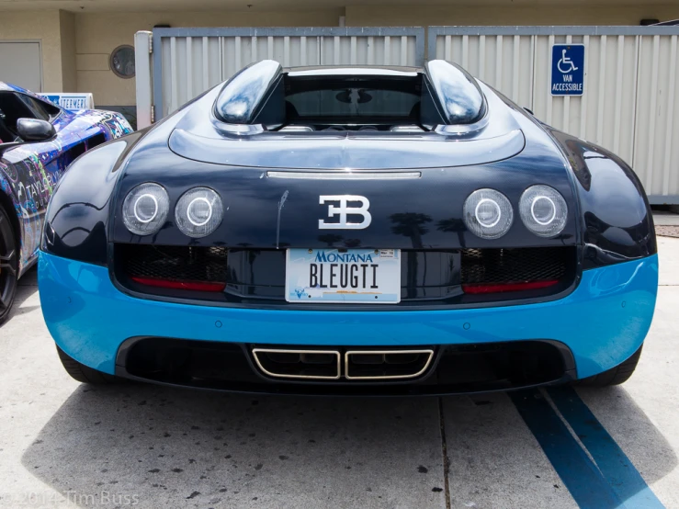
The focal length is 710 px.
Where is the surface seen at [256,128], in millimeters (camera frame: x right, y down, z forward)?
(-280, -428, 2408)

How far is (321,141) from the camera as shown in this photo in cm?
214

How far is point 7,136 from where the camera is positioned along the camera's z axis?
4258 millimetres

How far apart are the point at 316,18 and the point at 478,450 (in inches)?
543

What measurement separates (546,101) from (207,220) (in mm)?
6881

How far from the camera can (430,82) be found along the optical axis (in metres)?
2.76

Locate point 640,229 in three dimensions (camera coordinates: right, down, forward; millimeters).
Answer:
(881, -74, 2078)

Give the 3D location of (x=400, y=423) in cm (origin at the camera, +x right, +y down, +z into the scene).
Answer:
(21, 57, 242)

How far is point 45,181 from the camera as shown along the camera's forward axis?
412 cm

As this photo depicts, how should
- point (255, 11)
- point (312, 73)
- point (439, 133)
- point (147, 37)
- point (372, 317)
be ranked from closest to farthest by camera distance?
point (372, 317)
point (439, 133)
point (312, 73)
point (147, 37)
point (255, 11)

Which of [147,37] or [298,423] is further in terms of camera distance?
[147,37]

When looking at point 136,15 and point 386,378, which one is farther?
point 136,15

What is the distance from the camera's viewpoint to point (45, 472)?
2.07 metres

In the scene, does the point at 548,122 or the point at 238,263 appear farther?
the point at 548,122

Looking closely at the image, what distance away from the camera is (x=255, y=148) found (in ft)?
6.88

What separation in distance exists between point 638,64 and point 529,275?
6.89 m

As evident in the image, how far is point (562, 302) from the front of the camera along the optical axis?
189 centimetres

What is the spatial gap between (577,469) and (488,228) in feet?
2.62

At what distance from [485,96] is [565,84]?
5785 millimetres

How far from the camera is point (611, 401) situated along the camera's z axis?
262 centimetres

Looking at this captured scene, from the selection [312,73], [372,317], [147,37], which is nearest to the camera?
[372,317]

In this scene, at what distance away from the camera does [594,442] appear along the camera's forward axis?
2275mm

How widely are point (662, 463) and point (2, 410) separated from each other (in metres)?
2.20
